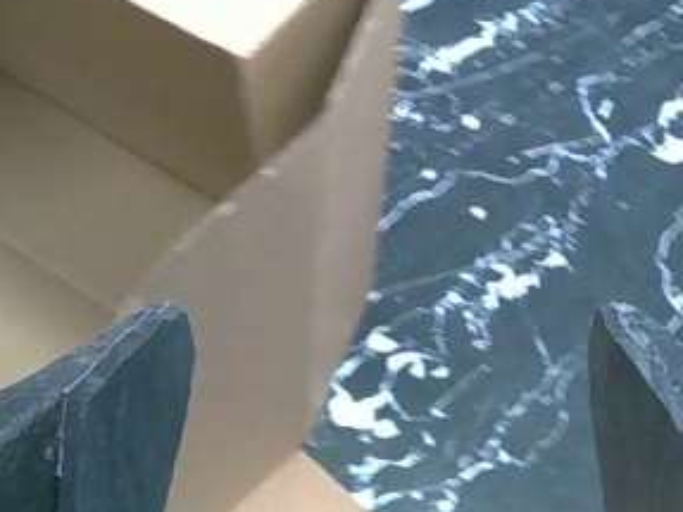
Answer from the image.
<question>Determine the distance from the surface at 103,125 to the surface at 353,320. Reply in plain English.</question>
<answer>The distance from the surface at 103,125 to the surface at 353,320 is 13.4 centimetres.</answer>
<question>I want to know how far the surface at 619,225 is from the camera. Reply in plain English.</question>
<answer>The estimated depth of the surface at 619,225 from the camera is 42.3 centimetres.</answer>
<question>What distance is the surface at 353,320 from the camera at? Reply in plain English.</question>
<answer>The distance between the lens and the surface at 353,320 is 35.9 centimetres.</answer>
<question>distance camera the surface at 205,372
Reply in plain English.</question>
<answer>The surface at 205,372 sits 24.8 centimetres from the camera.</answer>
